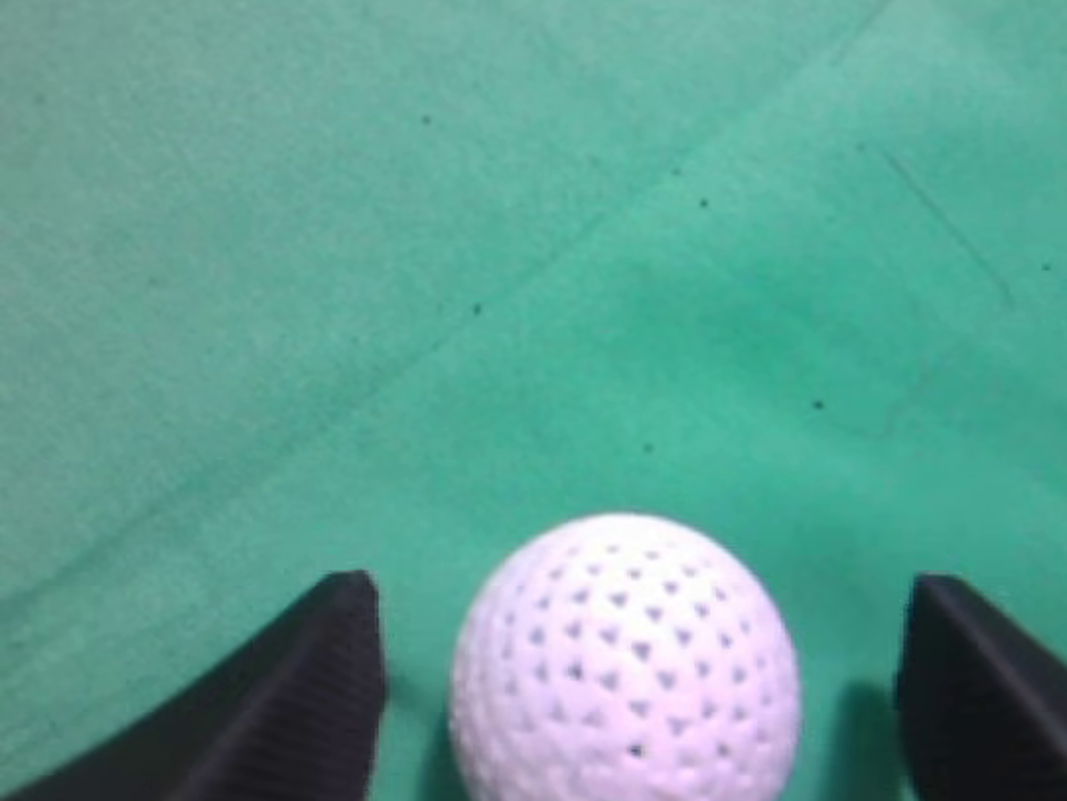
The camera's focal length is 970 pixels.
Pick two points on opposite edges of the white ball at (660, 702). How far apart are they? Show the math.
True size: about 3.7 cm
Endpoints: (450, 702), (799, 702)
Apparent size = 799 - 450 = 349 px
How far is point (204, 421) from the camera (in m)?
0.131
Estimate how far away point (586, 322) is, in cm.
13.8
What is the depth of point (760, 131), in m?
0.145
